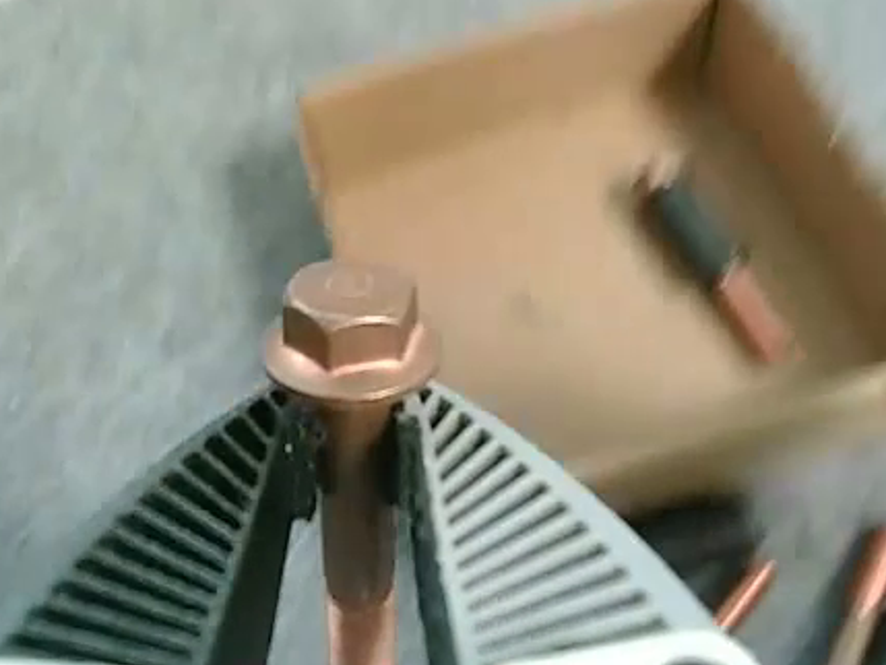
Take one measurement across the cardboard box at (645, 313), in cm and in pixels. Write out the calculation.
True size ≈ 15.8 cm
Endpoints: (552, 17), (700, 488)
Apparent size = √((700 - 552)² + (488 - 17)²) = 494 px
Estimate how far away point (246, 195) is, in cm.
35.8
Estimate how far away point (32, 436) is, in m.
0.319
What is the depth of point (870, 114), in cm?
33.4
